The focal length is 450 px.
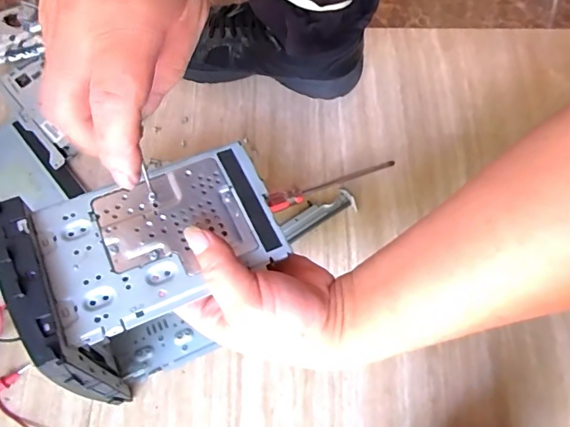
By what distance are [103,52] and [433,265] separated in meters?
0.194

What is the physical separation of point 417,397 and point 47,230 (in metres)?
0.365

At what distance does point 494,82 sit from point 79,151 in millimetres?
515

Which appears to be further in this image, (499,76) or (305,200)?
(499,76)

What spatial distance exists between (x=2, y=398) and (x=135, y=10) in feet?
1.348

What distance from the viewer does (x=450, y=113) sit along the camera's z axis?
0.567m

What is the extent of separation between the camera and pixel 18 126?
0.516 m

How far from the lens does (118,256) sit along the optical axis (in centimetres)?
27.9

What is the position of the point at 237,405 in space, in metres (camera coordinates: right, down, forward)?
(-0.047, 0.185, 0.426)

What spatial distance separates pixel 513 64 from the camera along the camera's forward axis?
1.985ft

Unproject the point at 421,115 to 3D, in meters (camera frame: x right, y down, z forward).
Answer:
(0.161, -0.117, 0.563)

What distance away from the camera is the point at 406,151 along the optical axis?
1.777 ft

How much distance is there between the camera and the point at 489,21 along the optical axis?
630 mm

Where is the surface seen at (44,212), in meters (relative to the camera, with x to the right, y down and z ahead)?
(-0.161, -0.001, 0.285)

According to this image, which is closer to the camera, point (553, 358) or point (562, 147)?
point (562, 147)

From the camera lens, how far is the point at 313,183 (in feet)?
1.729

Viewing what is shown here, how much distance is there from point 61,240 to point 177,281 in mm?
81

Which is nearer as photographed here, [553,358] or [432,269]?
[432,269]

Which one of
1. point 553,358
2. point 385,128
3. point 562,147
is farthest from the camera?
point 385,128

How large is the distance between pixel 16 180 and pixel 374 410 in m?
0.457

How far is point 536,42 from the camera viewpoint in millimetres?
621

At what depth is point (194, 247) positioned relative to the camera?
0.274m

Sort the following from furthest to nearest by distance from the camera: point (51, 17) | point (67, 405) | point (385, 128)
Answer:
point (385, 128), point (67, 405), point (51, 17)
